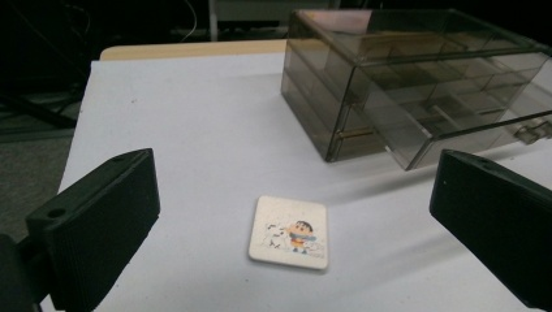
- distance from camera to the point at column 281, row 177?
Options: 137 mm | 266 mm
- 266 mm
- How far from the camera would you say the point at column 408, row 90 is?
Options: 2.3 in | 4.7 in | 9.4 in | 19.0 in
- 9.4 in
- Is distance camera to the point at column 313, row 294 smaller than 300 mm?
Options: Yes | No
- Yes
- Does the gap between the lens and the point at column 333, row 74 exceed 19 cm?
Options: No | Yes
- Yes
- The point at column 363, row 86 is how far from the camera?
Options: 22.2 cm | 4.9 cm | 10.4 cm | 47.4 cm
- 22.2 cm
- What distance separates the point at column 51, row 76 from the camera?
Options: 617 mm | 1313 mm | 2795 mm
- 1313 mm
